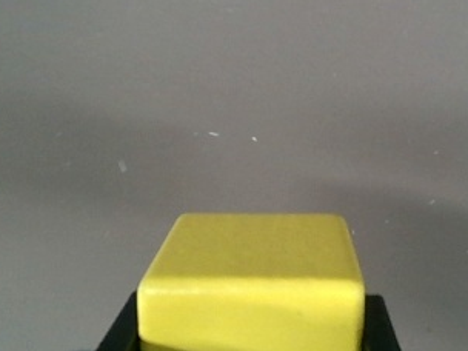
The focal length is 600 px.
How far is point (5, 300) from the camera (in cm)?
34.4
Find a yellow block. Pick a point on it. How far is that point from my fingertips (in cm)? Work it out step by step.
Where the fingertips would meet: pixel (261, 327), depth ≈ 16.4 cm
Yellow block: pixel (251, 300), depth ≈ 13.1 cm
Ahead = object depth - fingertip depth = 13.1 - 16.4 = -3.3 cm
Right of the fingertips ≈ 0.0 cm
Down from the fingertips ≈ -1.8 cm
Distance = sqrt(ahead^2 + right^2 + down^2) = sqrt((-3.3)^2 + 0.0^2 + (-1.8)^2) = 3.8 cm
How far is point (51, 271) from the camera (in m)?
0.338
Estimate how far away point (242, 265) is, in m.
0.142
